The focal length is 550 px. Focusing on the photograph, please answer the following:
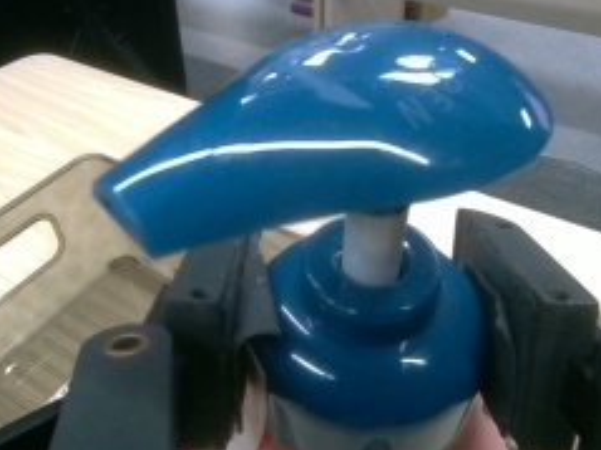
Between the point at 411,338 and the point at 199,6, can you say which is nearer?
the point at 411,338

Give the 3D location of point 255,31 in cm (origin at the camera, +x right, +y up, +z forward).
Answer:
(-18.0, 77.4, 216.5)

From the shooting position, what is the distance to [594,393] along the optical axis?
6.7 cm

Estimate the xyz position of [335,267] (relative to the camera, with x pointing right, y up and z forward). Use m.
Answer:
(0.005, -0.006, 0.076)

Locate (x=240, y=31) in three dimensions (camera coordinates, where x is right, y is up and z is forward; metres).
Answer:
(-0.241, 0.776, 2.170)

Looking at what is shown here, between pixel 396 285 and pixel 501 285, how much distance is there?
0.061 ft

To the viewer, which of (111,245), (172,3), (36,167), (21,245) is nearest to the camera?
(111,245)

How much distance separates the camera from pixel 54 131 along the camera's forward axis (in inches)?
17.77

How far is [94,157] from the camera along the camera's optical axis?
0.287 m

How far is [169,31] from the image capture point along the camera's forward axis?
1.429 metres

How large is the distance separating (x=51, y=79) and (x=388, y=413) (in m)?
0.541

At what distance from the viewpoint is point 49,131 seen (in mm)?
451

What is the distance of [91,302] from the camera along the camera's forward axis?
0.310 meters

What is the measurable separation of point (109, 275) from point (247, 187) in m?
0.290

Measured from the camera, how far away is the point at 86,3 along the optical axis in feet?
4.319

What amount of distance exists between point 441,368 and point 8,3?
1.368 m

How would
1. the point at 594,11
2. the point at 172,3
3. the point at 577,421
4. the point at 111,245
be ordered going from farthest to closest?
the point at 172,3
the point at 594,11
the point at 111,245
the point at 577,421

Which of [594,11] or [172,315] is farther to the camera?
[594,11]

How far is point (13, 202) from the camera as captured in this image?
0.262 metres

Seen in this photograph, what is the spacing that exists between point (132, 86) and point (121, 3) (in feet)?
3.309

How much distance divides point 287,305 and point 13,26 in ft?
4.495

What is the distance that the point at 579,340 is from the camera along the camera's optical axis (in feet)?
0.233

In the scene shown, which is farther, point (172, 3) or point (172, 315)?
point (172, 3)
